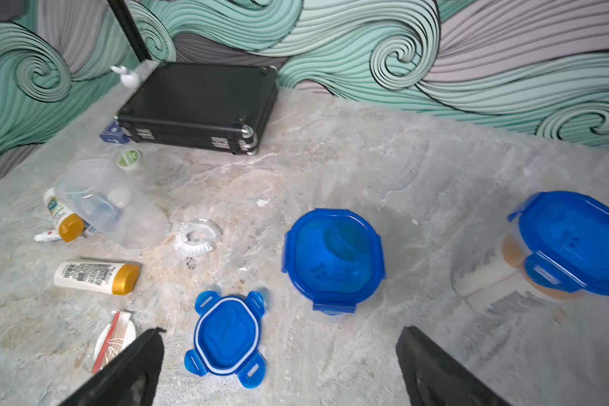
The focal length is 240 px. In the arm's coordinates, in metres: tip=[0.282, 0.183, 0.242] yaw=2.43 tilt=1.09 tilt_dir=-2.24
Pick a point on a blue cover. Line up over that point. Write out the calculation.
Blue cover: at (225, 353)
Where the gripper would land: (291, 372)
Error right in the image ~ -0.084 m
Error up in the image ~ 0.018 m
Image right, in the arm's axes = (cos(yaw), sin(yaw)) = (cos(2.43), sin(2.43)) = (-0.757, 0.653)
Image up, in the arm's axes = (-sin(yaw), cos(yaw)) = (-0.653, -0.757)
Move = error right * image right + error up * image up = -0.084 * (-0.757, 0.653) + 0.018 * (-0.653, -0.757) = (0.052, -0.068) m
Goal = tip + move = (0.282, 0.183) + (0.052, -0.068) = (0.334, 0.115) m
Length of the move = sqrt(0.052**2 + (-0.068)**2) = 0.086 m
Lined up already (within 0.02 m)? 0.086 >= 0.02, so no
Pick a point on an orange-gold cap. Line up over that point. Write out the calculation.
Orange-gold cap: at (127, 273)
Where the gripper would land: (291, 372)
Error right in the image ~ -0.242 m
Error up in the image ~ 0.112 m
Image right, in the arm's axes = (cos(yaw), sin(yaw)) = (cos(2.43), sin(2.43)) = (-0.757, 0.653)
Image up, in the arm's axes = (-sin(yaw), cos(yaw)) = (-0.653, -0.757)
Move = error right * image right + error up * image up = -0.242 * (-0.757, 0.653) + 0.112 * (-0.653, -0.757) = (0.110, -0.243) m
Goal = tip + move = (0.282, 0.183) + (0.110, -0.243) = (0.392, -0.060) m
Length of the move = sqrt(0.110**2 + (-0.243)**2) = 0.267 m
Lined up already (within 0.02 m)? 0.267 >= 0.02, so no
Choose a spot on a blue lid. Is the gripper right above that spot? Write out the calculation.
Blue lid: at (332, 265)
Where the gripper would land: (291, 372)
Error right in the image ~ 0.041 m
Error up in the image ~ 0.067 m
Image right, in the arm's axes = (cos(yaw), sin(yaw)) = (cos(2.43), sin(2.43)) = (-0.757, 0.653)
Image up, in the arm's axes = (-sin(yaw), cos(yaw)) = (-0.653, -0.757)
Move = error right * image right + error up * image up = 0.041 * (-0.757, 0.653) + 0.067 * (-0.653, -0.757) = (-0.075, -0.024) m
Goal = tip + move = (0.282, 0.183) + (-0.075, -0.024) = (0.207, 0.159) m
Length of the move = sqrt((-0.075)**2 + (-0.024)**2) = 0.079 m
Lined up (within 0.02 m)? 0.079 >= 0.02, so no
